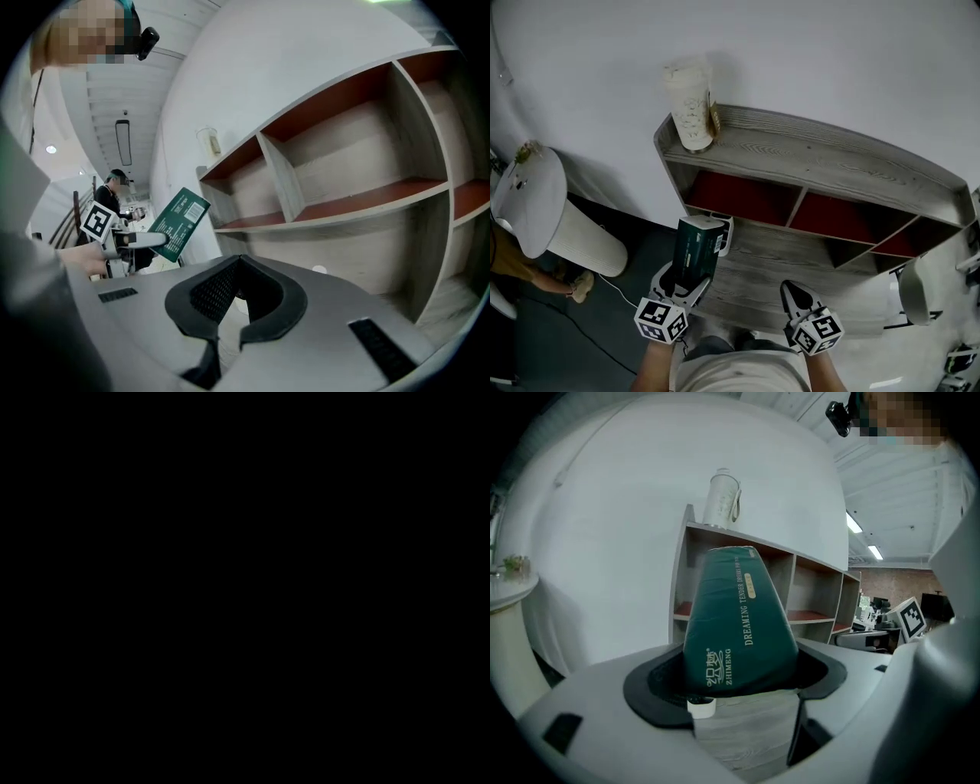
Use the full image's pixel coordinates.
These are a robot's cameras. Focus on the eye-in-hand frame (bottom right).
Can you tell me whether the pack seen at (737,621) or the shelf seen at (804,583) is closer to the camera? That would be the pack.
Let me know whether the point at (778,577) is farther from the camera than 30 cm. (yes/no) yes
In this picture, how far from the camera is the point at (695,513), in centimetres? Depth: 33.6 cm.
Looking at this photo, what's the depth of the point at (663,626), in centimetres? 34.6 cm or so.
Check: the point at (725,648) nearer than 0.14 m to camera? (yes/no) yes
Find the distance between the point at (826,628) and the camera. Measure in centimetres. Roughly 43.3 cm from the viewpoint.
